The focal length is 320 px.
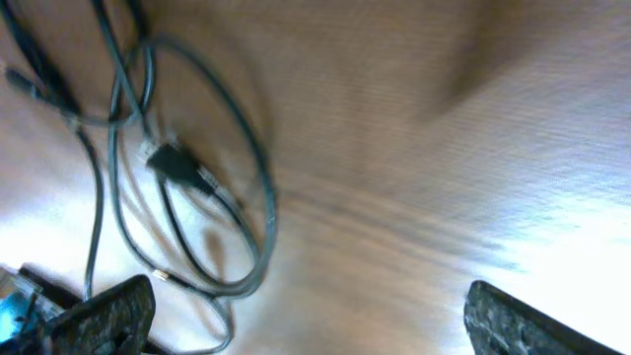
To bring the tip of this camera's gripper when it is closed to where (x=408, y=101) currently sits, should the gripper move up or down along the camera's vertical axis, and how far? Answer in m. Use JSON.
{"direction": "up", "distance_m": 0.066}

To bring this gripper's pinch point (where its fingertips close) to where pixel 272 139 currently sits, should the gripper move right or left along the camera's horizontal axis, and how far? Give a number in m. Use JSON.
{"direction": "left", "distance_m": 0.022}

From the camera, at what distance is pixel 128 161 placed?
25.6cm

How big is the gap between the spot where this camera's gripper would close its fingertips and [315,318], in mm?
160

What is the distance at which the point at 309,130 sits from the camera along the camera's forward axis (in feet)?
0.534

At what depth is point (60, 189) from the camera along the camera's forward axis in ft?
1.144

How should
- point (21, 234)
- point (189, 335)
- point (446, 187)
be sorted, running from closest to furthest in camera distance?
point (446, 187) → point (189, 335) → point (21, 234)

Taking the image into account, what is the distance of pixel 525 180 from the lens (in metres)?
0.126

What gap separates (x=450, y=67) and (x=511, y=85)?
0.072 ft

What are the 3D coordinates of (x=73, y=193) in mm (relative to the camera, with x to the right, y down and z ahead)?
(-254, 18, 336)

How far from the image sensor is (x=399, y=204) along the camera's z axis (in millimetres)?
158

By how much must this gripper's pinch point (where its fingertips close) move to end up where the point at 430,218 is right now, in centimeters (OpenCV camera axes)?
(5.7, -1.5, 5.9)

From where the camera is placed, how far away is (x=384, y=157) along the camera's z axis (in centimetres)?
15.0

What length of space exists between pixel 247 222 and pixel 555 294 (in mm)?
174

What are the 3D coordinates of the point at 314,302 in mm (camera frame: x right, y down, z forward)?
(1, 90, 230)

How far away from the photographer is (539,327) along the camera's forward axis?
66mm

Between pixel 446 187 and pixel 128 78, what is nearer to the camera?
pixel 446 187

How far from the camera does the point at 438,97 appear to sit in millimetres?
127

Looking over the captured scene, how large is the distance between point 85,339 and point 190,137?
156mm

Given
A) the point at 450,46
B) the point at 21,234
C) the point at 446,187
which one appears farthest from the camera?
the point at 21,234

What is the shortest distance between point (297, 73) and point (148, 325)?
0.383 ft

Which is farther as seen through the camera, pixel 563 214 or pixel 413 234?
pixel 413 234

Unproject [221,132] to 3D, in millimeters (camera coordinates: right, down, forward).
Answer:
(-55, -27, 192)

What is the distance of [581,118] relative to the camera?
0.357 ft

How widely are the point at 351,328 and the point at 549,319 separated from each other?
0.177 meters

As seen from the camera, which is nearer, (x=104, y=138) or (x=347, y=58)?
(x=347, y=58)

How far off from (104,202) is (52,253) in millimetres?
267
